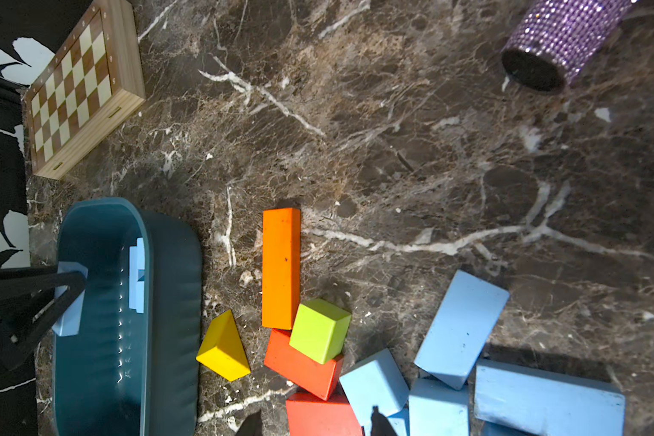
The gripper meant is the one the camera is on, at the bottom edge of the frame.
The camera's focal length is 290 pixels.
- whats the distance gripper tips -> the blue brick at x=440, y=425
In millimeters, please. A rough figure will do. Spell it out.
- one hundred one millimetres
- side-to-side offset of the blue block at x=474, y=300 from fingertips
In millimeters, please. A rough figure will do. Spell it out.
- right: ninety-one millimetres
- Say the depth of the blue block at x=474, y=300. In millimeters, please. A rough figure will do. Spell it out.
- one hundred sixty-three millimetres
